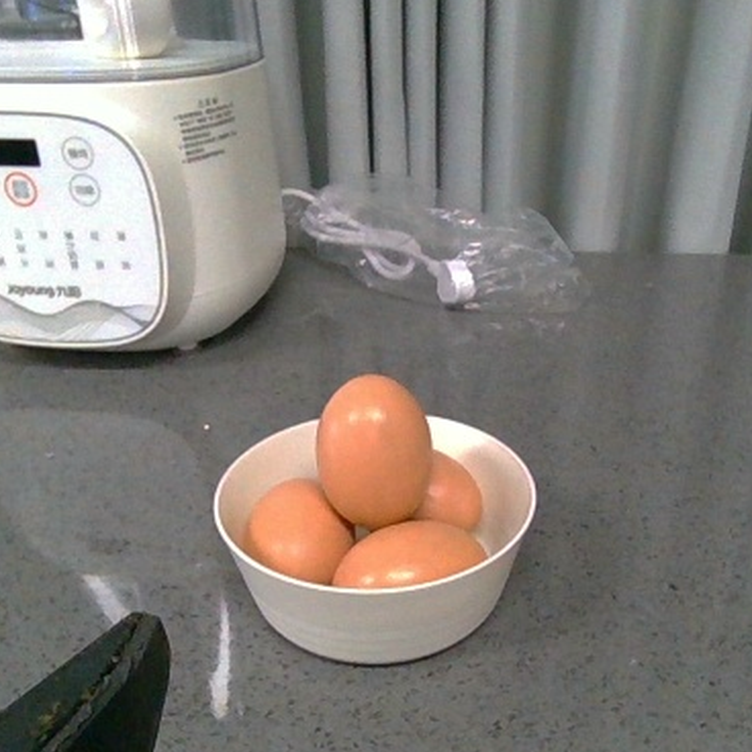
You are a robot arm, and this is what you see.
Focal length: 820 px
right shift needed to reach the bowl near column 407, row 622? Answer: No
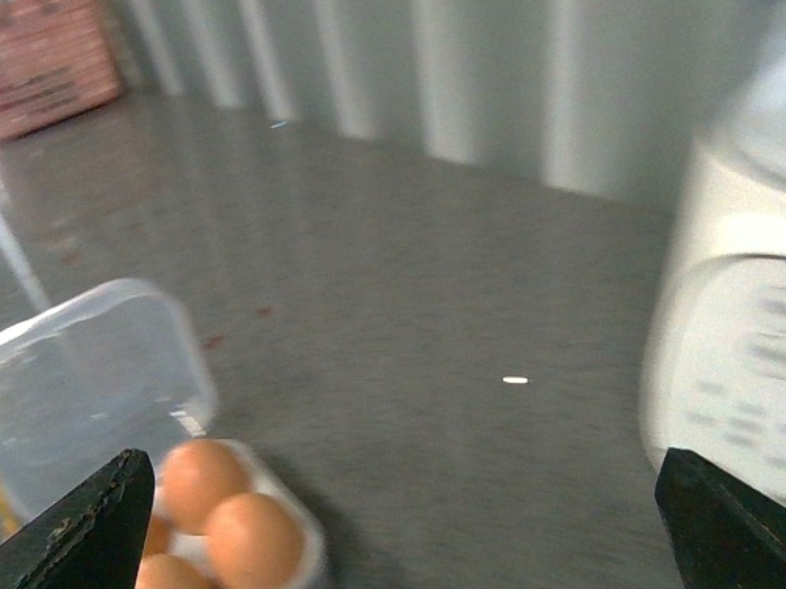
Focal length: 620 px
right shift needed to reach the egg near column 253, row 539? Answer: No
